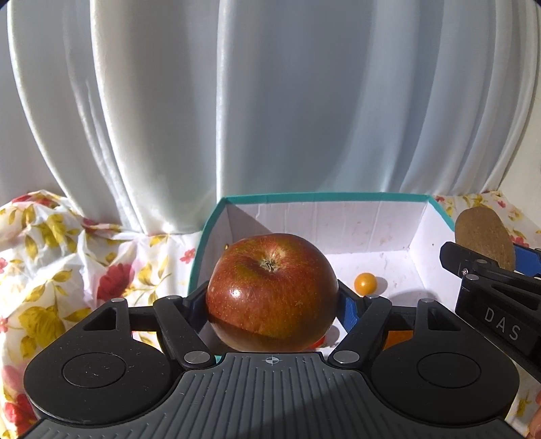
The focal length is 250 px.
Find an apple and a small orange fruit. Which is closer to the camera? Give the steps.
Apple: at (273, 288), depth ≈ 9.6 cm
Small orange fruit: at (365, 284), depth ≈ 29.6 cm
Comparison: 9.6 < 29.6
Closer: apple
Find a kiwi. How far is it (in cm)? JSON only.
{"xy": [479, 230], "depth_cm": 12.5}
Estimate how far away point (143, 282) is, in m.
0.339
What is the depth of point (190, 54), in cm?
25.3
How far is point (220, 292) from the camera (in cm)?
10.0
